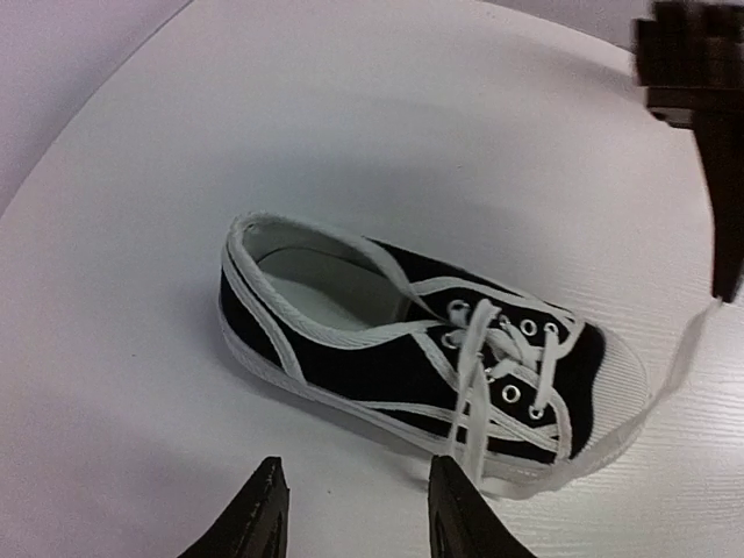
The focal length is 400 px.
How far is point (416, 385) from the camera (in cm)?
15.7
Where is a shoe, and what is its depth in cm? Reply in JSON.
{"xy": [380, 331], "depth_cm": 15.4}
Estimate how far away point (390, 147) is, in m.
0.299
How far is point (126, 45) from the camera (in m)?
0.386
